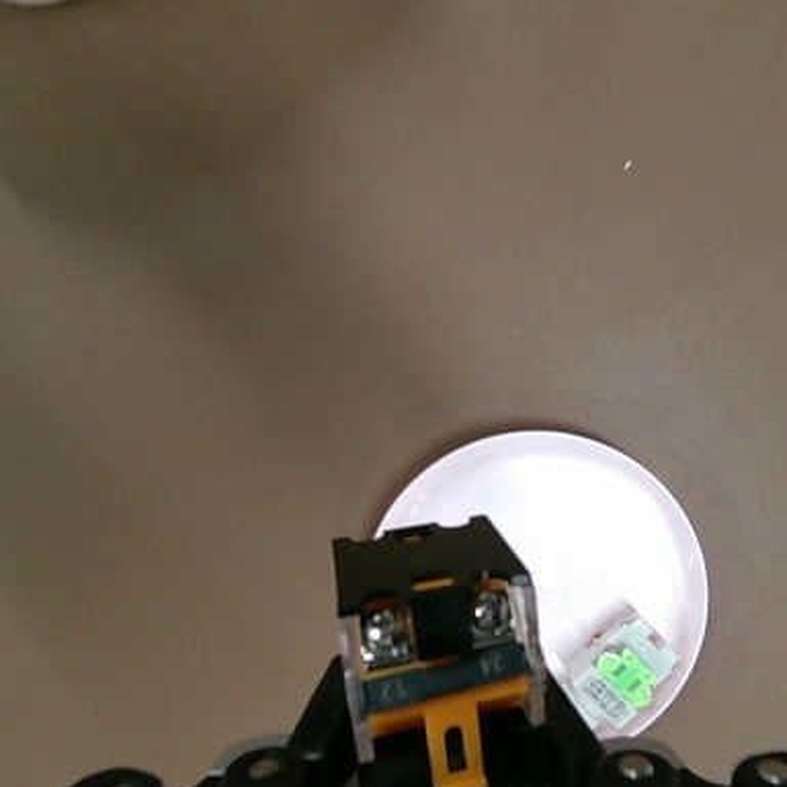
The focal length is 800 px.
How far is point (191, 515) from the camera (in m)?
0.432
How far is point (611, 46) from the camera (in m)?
0.412
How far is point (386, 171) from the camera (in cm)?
41.7
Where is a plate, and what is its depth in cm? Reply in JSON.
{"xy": [603, 540], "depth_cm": 43.1}
